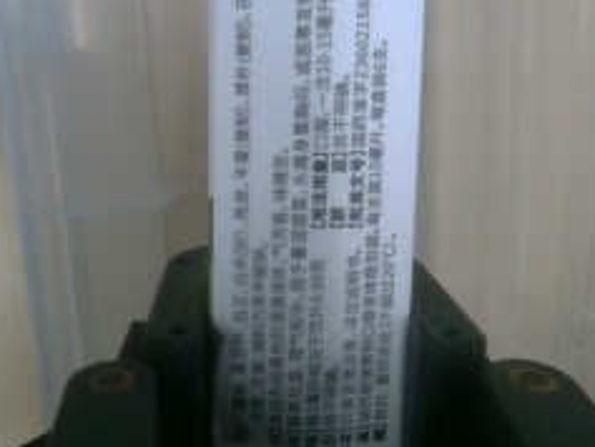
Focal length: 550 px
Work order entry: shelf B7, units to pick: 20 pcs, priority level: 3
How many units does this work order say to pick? The work order says to pick 20 pcs.
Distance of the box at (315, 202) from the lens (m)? approx. 0.078 m
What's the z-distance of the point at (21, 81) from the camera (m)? approx. 0.177 m
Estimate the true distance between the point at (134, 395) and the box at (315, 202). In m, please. approx. 0.036 m
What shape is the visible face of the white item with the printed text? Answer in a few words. A long rectangle
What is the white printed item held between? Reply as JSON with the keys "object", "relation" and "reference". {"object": "white printed item", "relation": "between", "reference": "black gripper jaws"}
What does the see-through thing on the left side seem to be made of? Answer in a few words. Clear plastic
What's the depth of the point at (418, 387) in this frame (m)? approx. 0.079 m
